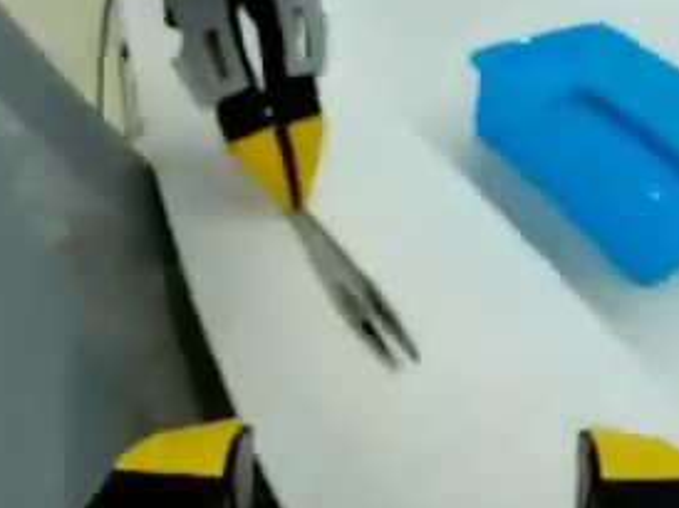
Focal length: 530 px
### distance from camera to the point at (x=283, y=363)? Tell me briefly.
Roughly 22.7 cm from the viewpoint.

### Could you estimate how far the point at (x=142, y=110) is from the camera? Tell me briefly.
Estimated at 37.7 cm.

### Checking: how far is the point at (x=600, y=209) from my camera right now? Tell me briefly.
23.8 cm.

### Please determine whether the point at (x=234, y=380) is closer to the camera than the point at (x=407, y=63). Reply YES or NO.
YES

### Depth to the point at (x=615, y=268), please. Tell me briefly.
24.2 cm, roughly.

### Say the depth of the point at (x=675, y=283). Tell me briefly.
23.2 cm.

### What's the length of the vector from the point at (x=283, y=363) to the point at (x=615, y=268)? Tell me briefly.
Roughly 16.9 cm in a straight line.

